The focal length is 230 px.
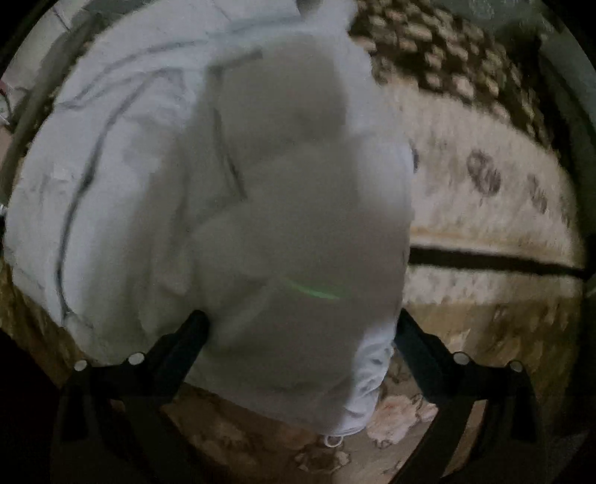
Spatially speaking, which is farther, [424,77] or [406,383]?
[424,77]

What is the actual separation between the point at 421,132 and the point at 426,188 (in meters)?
0.06

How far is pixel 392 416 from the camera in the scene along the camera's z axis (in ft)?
0.51

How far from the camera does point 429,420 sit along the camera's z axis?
0.488 feet

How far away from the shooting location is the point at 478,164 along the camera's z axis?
0.17 meters

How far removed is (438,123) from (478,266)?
5.72 inches

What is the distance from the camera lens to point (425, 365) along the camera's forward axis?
0.244ft

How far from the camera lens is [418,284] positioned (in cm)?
15.7

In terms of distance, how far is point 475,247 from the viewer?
0.512 feet

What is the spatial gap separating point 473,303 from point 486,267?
3.5 cm

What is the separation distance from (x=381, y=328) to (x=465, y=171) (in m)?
0.18

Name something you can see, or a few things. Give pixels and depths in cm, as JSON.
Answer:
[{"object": "carpet", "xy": [484, 209], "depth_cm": 15.9}]

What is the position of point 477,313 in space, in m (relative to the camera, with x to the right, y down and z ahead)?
(0.157, 0.059, 0.149)

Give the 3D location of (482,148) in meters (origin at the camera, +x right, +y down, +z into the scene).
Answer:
(0.198, -0.104, 0.169)

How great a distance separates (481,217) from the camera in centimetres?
15.9

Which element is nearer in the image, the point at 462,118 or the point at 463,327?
the point at 463,327

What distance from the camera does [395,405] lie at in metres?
0.15
